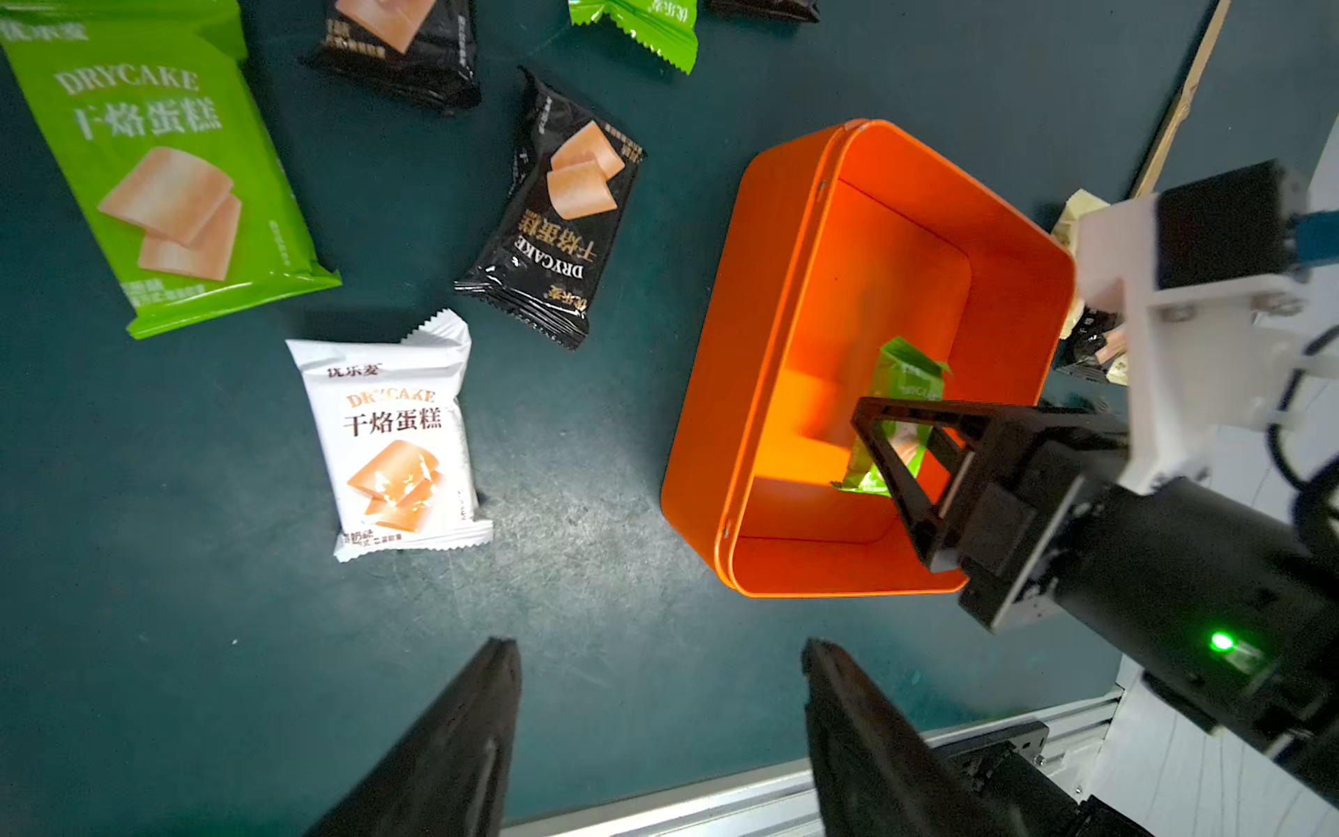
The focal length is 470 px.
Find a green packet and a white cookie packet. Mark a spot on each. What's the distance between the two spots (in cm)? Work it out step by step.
Green packet: at (127, 74), depth ≈ 11.9 cm
White cookie packet: at (383, 390), depth ≈ 15.7 cm
Offset in the image plane ≈ 8.5 cm
Depth offset = 15.7 - 11.9 = 3.8 cm
Total distance = √(offset in the image plane² + depth offset²) = √(8.5² + 3.8²) = 9.3 cm
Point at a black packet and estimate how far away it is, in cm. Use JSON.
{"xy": [537, 268], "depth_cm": 16.9}
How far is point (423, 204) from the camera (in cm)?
16.4
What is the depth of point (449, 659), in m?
0.205
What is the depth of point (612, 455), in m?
0.216
